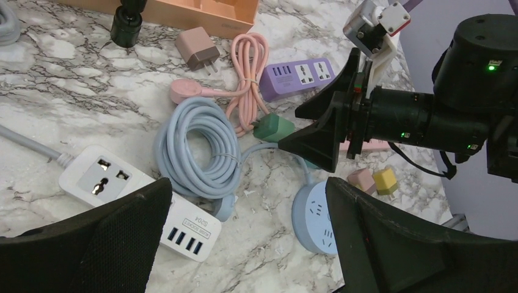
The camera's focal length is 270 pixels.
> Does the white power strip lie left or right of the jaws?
Left
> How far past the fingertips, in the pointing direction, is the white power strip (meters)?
0.053 m
